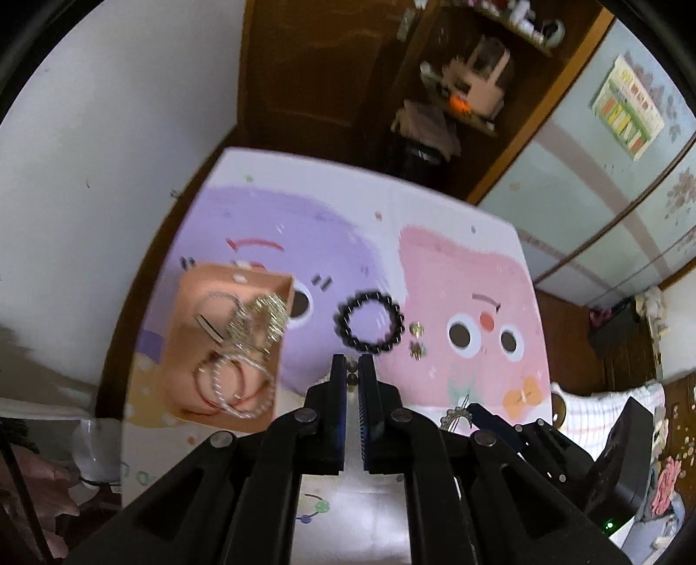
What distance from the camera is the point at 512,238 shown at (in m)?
0.537

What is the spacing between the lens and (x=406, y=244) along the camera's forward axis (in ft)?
1.404

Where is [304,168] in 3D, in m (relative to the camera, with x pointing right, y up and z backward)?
(-0.078, 0.206, -0.453)

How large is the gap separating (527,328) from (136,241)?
48.37 inches

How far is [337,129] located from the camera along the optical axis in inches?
56.71

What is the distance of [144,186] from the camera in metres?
0.743

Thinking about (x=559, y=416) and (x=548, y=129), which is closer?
(x=559, y=416)

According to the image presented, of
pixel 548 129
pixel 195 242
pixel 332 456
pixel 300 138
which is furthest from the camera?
pixel 300 138

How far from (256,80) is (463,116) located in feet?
3.764

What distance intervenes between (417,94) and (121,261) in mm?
1557

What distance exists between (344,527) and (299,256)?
35.8 cm

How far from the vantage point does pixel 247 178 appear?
0.411 m

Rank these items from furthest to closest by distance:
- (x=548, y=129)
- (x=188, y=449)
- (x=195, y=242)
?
(x=548, y=129), (x=195, y=242), (x=188, y=449)

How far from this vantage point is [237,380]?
0.877 ft

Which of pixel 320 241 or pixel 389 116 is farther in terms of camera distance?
pixel 389 116

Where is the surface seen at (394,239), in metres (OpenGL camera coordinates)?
(0.074, 0.069, -0.426)

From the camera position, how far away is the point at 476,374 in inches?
13.78

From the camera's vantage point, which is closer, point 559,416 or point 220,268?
point 220,268

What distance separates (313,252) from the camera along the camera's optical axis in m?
0.375

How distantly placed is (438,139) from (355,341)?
1098mm

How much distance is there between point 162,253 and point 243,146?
2.893 feet

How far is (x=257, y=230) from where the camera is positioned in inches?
14.52

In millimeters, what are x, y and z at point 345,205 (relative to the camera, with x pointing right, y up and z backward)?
(-4, 127, -433)
